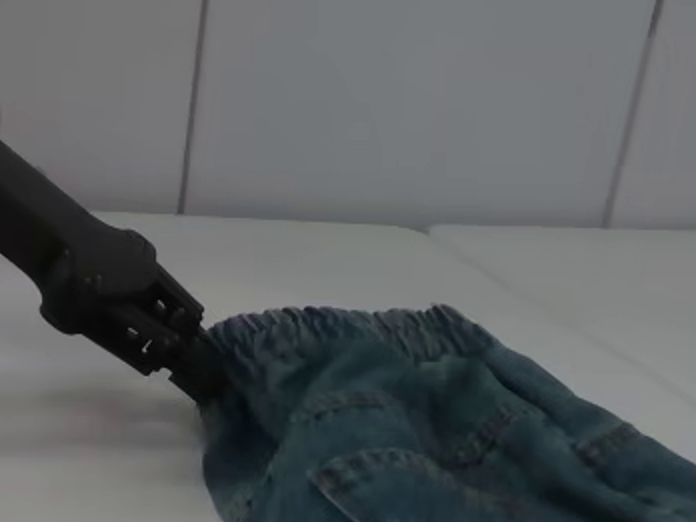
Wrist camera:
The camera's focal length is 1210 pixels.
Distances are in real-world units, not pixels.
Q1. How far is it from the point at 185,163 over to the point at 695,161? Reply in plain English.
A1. Around 44.9 centimetres.

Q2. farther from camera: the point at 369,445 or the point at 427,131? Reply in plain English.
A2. Probably the point at 427,131.

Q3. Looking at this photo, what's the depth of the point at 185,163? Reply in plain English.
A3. I'd say 87.1 centimetres.

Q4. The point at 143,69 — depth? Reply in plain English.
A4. 83.1 centimetres or so.

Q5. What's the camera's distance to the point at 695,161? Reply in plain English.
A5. 104.5 centimetres.

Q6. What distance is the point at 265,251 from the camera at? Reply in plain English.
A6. 83.9 centimetres from the camera.

